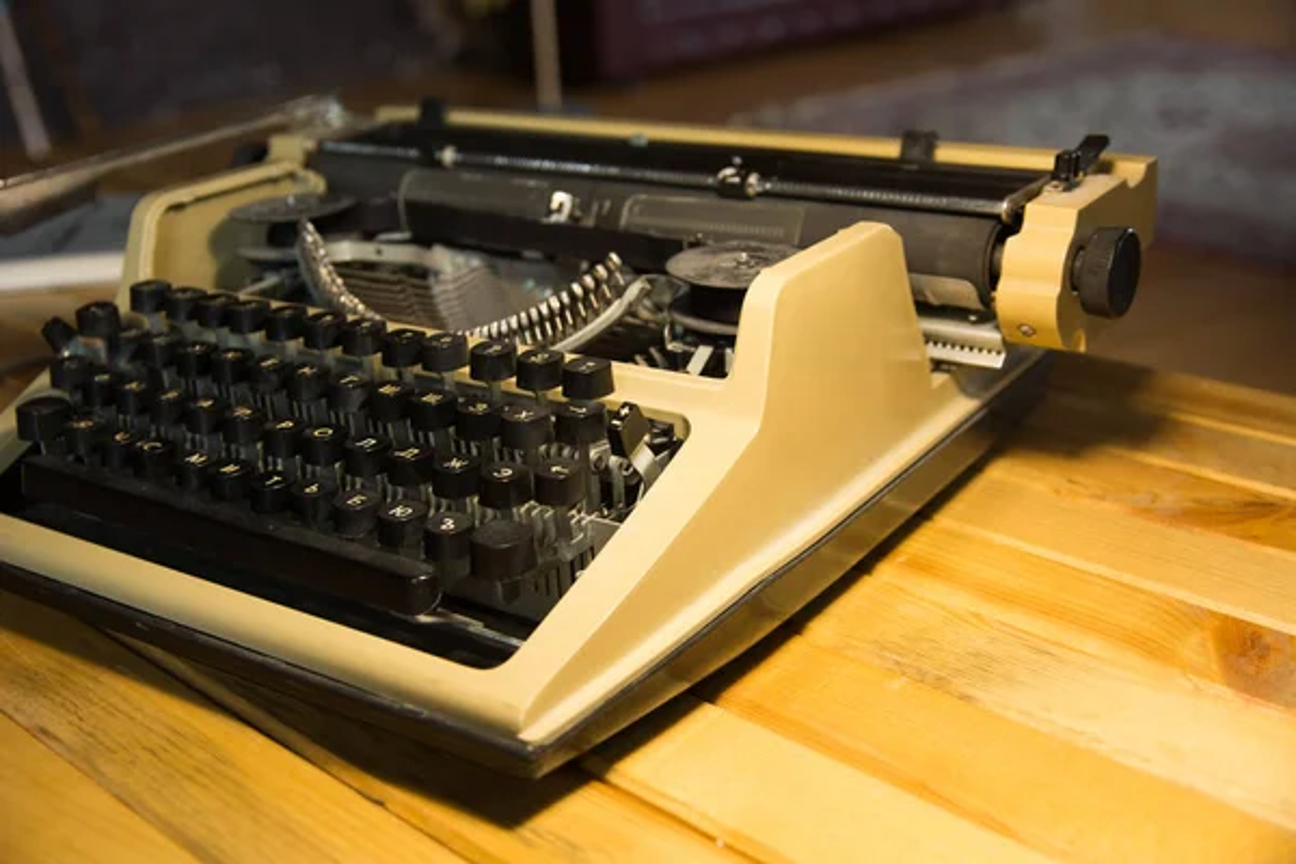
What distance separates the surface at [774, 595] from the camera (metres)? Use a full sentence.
From the lens, the surface at [774, 595] is about 0.648 m away.
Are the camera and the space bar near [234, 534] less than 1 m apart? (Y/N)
Y
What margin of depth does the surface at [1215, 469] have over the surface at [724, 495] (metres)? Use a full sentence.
The additional distance from the camera to the surface at [1215, 469], beyond the surface at [724, 495], is 0.155 m.
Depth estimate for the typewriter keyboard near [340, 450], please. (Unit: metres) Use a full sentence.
The distance between the lens and the typewriter keyboard near [340, 450] is 0.674 m.
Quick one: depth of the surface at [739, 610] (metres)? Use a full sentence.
The photo places the surface at [739, 610] at a depth of 0.631 m.
